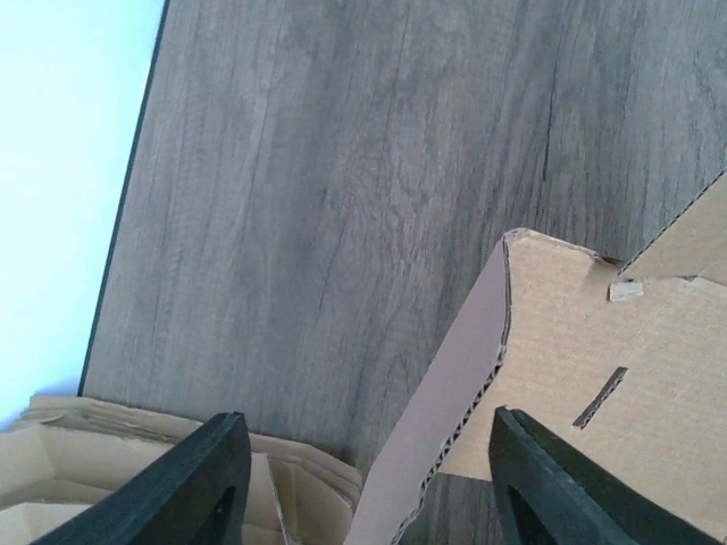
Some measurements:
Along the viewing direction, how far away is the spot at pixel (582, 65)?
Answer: About 27 cm.
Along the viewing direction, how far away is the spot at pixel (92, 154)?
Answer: About 46 cm.
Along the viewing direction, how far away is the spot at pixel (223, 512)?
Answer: About 8 cm.
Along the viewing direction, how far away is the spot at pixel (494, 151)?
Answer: About 28 cm.
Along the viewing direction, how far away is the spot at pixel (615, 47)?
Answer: About 26 cm.
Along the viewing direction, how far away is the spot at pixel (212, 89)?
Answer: About 42 cm.
